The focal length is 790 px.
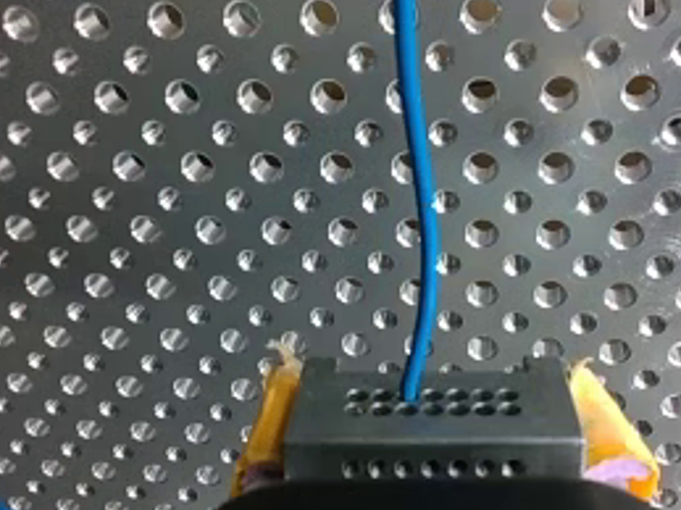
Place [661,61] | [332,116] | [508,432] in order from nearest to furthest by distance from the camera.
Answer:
1. [508,432]
2. [661,61]
3. [332,116]

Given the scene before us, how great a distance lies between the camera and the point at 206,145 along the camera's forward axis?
0.745 feet

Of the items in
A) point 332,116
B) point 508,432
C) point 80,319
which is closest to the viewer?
point 508,432

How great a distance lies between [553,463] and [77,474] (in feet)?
0.816

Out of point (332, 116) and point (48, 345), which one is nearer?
point (332, 116)

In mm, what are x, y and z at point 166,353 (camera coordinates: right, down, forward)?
(-57, 33, 268)

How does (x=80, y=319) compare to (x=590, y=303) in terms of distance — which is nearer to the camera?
(x=590, y=303)

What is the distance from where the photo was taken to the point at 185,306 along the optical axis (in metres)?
0.257

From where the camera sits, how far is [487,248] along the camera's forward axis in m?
0.226

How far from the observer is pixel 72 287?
0.262m

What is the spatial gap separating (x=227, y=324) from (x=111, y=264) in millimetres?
40

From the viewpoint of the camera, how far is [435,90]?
0.206m

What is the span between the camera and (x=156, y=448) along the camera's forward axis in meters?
0.291

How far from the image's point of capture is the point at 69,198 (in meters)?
0.245

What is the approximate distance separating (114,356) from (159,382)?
0.017 m

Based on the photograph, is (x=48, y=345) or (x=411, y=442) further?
(x=48, y=345)

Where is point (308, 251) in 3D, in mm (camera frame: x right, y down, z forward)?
(-9, -1, 238)

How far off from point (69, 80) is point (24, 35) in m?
0.015

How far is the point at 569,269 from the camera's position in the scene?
22.3 cm

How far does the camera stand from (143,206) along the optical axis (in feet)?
0.792

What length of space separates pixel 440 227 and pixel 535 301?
0.121 feet

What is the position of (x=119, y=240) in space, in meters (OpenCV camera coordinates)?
(-0.067, -0.004, 0.249)
